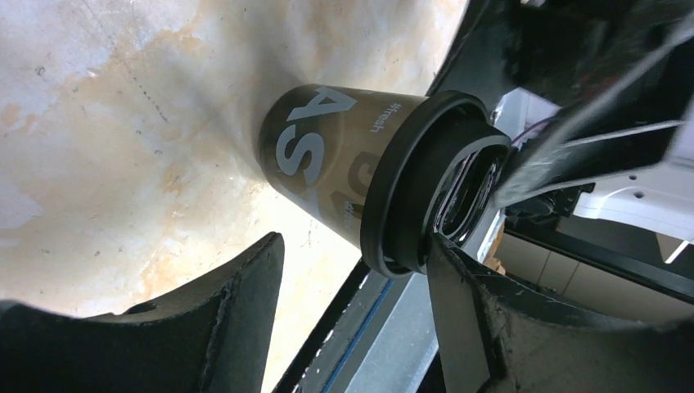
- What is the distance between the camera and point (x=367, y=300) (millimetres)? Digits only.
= 394
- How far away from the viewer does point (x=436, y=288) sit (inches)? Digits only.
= 5.0
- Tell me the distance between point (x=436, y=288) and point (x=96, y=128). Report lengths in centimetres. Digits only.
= 13.7
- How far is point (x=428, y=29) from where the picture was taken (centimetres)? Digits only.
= 30.0
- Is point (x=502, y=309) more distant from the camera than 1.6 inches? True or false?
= True
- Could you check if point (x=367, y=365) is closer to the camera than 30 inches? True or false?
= True
